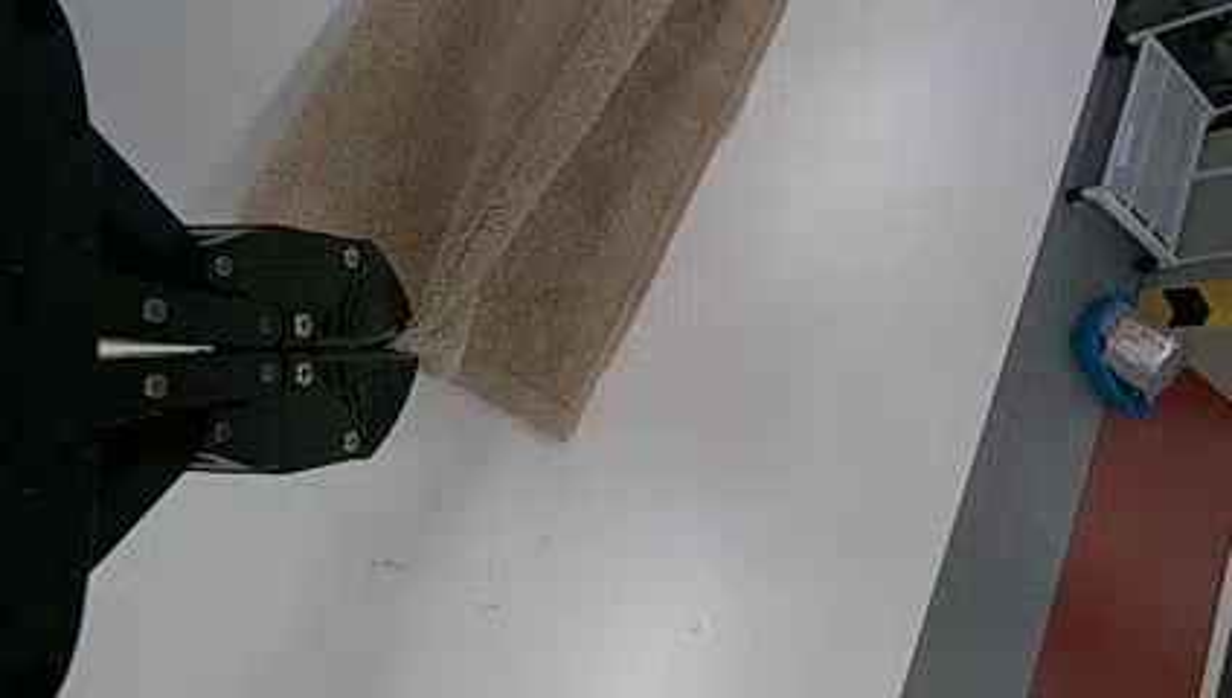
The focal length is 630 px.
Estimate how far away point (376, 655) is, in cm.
26.5
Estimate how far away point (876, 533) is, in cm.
38.2
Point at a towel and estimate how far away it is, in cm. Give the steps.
Location: (597, 263)
Endpoints: (335, 47), (676, 222)
Size in pixels = √((676 - 335)² + (222 - 47)²) = 383 px
Physical size ≈ 17.1 cm
Distance = focal length × physical size / size in pixels = 630 × 17.1 / 383 = 28.1 cm
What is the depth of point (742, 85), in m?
0.34
